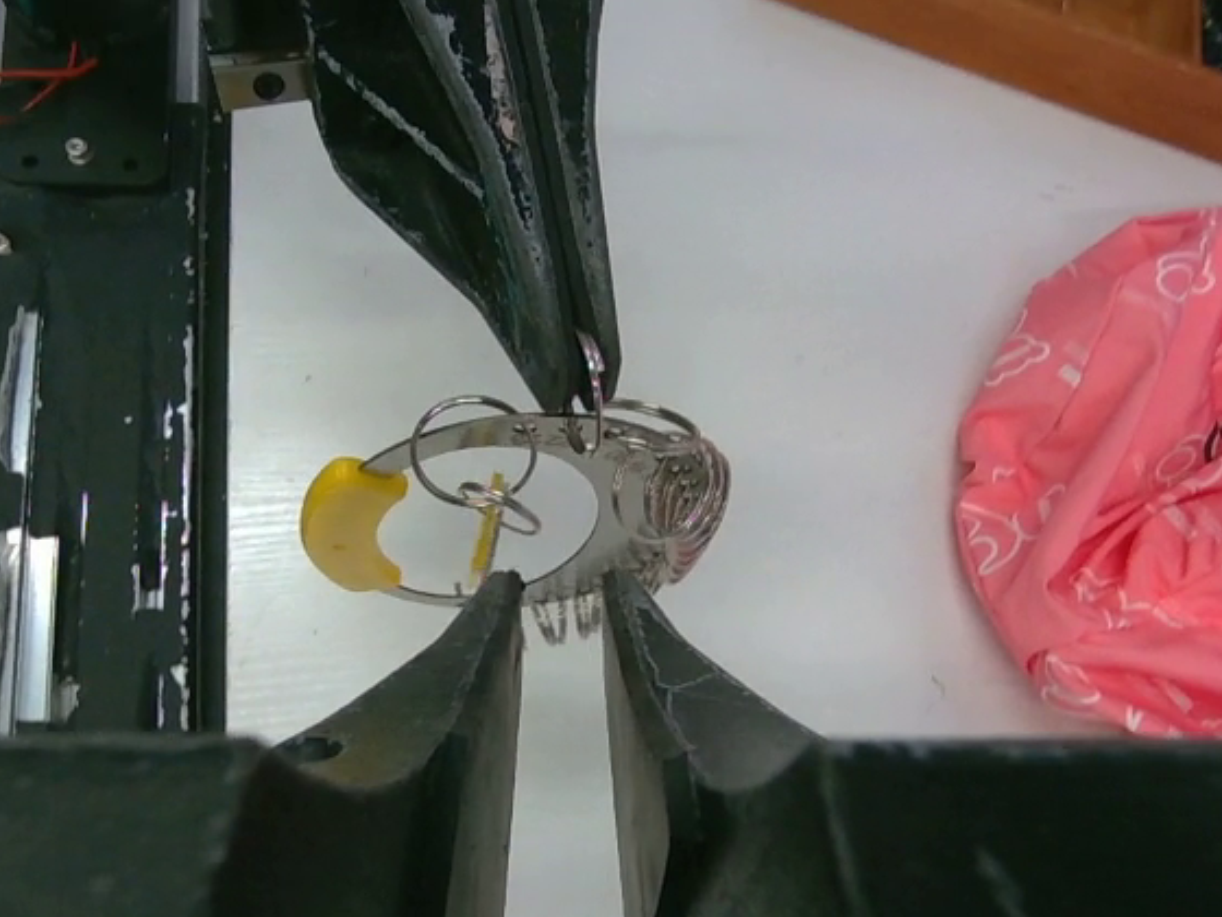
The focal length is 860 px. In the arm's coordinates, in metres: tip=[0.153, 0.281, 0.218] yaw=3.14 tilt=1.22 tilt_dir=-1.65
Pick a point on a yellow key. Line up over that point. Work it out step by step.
Yellow key: at (348, 498)
Spot straight below the gripper: (462, 690)
Offset right in the picture ≈ -0.039 m
Offset up in the picture ≈ 0.020 m
Picture right, in the arm's axes = (cos(yaw), sin(yaw)) = (cos(3.14), sin(3.14)) = (-1.000, 0.002)
Picture up, in the arm's axes = (-sin(yaw), cos(yaw)) = (-0.002, -1.000)
Move = offset right × picture right + offset up × picture up = -0.039 × (-1.000, 0.002) + 0.020 × (-0.002, -1.000) = (0.039, -0.020) m
Goal = tip + move = (0.153, 0.281) + (0.039, -0.020) = (0.192, 0.261) m
Distance to move = √(0.039² + (-0.020)²) = 0.044 m
Lined up before moving (within 0.02 m)? 0.044 ≥ 0.02, so no
